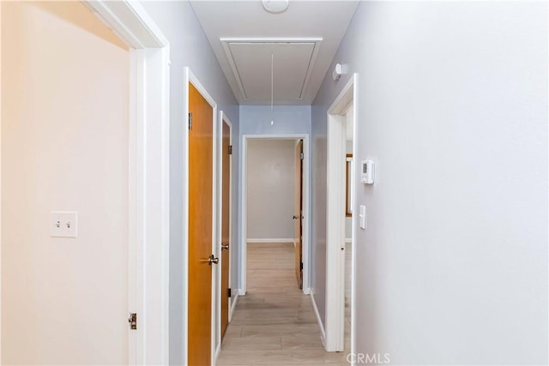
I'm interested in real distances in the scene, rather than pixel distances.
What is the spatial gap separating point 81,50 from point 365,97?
1306 mm

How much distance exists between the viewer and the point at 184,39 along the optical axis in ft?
4.98

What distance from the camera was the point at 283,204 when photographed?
6.93m

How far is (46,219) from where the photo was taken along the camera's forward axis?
1.25 m

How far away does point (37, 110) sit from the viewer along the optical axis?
1.24 m

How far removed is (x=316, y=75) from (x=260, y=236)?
488 cm

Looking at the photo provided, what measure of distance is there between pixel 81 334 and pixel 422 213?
1438 millimetres

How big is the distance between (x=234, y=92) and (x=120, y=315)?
8.19 feet

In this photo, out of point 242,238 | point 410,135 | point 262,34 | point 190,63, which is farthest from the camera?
point 242,238

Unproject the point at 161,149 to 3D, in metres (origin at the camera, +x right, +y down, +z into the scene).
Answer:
(-0.46, -0.14, 1.19)

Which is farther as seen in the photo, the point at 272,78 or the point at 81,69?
the point at 272,78

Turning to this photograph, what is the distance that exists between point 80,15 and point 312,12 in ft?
3.79

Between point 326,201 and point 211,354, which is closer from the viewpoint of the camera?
point 211,354

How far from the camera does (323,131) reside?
2.86 meters

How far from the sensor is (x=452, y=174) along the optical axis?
78 cm

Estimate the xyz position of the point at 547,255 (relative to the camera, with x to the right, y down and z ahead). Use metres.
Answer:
(0.48, 0.13, 0.52)

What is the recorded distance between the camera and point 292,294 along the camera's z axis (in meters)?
3.82

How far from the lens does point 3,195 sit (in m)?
1.25

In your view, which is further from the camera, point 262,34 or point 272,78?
point 272,78

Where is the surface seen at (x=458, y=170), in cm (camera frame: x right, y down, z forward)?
(47, -3, 76)

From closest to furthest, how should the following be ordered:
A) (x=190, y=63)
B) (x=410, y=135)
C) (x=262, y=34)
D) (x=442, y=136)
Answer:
1. (x=442, y=136)
2. (x=410, y=135)
3. (x=190, y=63)
4. (x=262, y=34)

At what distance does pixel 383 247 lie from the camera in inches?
49.9

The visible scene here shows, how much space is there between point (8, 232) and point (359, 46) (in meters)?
1.89
